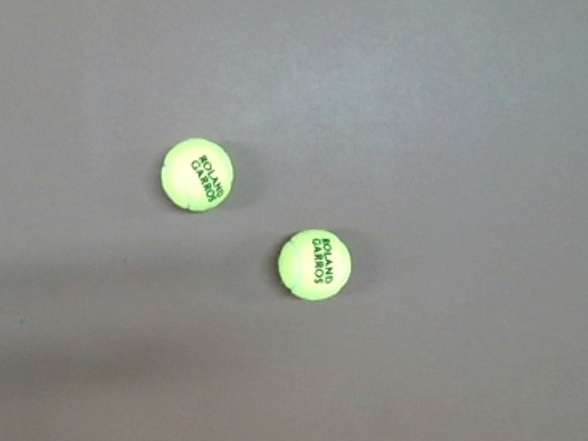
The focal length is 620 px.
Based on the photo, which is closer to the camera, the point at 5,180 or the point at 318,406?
the point at 5,180

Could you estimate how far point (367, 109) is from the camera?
63.8 centimetres

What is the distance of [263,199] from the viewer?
0.636 meters

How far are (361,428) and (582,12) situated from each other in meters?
0.472

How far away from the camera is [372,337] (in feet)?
2.170

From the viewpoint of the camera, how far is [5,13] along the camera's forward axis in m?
0.590

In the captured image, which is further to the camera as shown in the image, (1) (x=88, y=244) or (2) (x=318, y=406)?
(2) (x=318, y=406)

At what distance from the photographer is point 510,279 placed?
67.0cm

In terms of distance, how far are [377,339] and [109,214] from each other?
308 mm

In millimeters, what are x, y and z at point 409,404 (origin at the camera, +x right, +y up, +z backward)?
(122, -198, -673)

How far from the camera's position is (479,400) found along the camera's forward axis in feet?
2.232

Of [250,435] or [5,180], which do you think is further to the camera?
[250,435]

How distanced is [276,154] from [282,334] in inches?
7.34

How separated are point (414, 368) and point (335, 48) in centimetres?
33.8

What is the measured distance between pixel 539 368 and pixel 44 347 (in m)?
0.527

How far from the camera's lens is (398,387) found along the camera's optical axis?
2.197ft

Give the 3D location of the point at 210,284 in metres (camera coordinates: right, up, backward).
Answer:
(-0.087, -0.067, -0.639)

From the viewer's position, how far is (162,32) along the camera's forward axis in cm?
60.9

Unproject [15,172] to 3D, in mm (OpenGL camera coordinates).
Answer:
(-284, 50, -606)

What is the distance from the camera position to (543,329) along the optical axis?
679 mm
